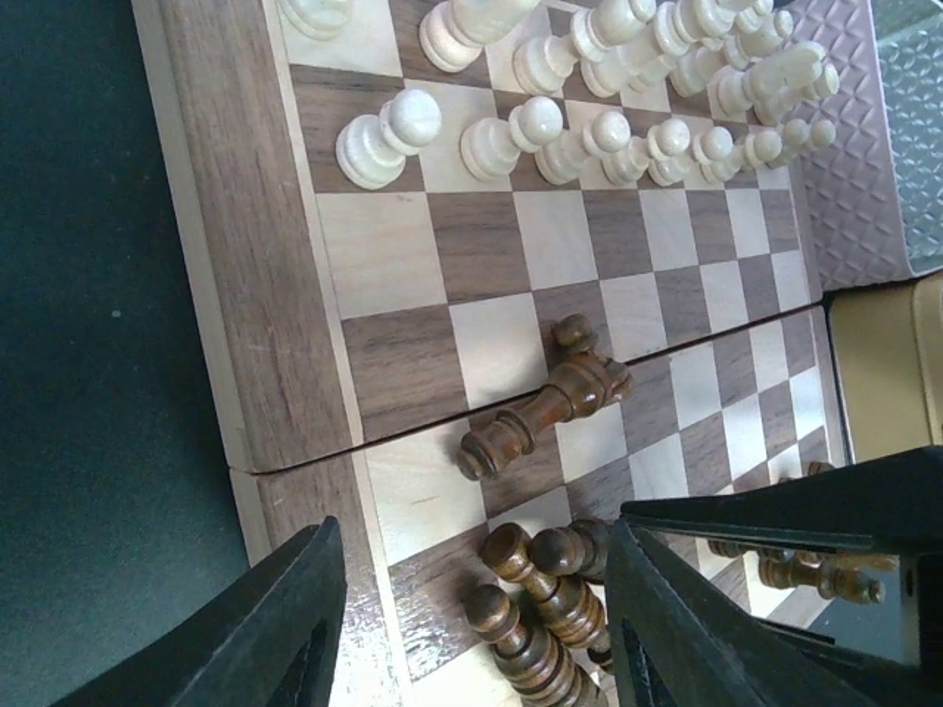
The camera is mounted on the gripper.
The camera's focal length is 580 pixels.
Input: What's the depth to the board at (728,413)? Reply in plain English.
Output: Somewhere near 9.1 inches.
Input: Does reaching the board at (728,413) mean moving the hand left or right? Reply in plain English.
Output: Right for the board at (728,413).
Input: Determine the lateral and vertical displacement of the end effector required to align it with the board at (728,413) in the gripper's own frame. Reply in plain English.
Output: It's 3.9 inches to the right and 1.9 inches down.
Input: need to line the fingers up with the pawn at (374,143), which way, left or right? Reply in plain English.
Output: Left, no doubt.
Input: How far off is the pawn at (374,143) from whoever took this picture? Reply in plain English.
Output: 5.0 inches, roughly.
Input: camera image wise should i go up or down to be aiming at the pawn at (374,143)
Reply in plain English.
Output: Needs to go up.
